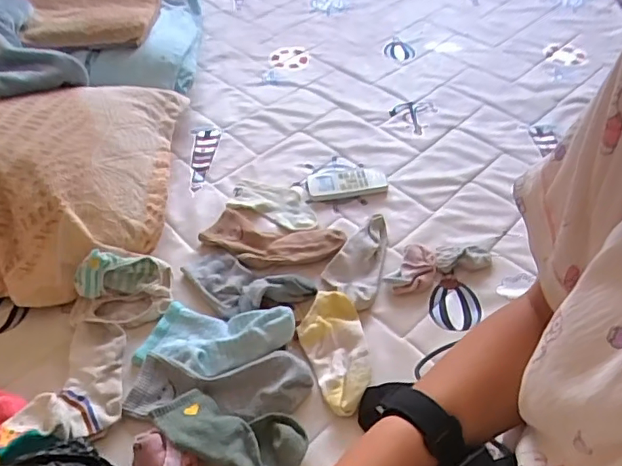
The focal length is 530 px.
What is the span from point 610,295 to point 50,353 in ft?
2.119

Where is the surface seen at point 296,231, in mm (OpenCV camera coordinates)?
(-21, -2, 794)

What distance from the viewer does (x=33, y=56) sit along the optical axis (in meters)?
0.829

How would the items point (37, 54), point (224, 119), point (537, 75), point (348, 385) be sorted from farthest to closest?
1. point (537, 75)
2. point (224, 119)
3. point (37, 54)
4. point (348, 385)

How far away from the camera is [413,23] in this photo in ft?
4.195

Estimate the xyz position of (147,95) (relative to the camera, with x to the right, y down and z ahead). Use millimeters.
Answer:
(-280, -236, 901)

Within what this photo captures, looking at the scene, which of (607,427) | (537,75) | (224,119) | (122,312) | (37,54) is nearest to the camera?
(607,427)

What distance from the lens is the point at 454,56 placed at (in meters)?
1.169

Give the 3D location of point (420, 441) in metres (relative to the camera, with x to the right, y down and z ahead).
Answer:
(0.069, 0.132, 0.335)

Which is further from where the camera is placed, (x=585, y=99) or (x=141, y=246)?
(x=585, y=99)

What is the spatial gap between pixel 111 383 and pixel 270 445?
0.673ft

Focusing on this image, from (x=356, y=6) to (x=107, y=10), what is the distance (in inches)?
24.75

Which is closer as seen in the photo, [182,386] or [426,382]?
[426,382]

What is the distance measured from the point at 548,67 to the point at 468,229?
0.554 metres

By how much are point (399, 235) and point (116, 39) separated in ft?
2.095

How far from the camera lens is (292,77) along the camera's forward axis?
112.0cm

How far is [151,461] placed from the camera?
53.2 centimetres

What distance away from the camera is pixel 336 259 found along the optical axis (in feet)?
2.433

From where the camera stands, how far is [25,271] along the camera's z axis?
2.222 ft

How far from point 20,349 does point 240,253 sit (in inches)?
12.05

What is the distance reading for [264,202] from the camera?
0.846 meters

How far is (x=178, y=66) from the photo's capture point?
100.0 cm

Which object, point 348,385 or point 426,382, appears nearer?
point 426,382
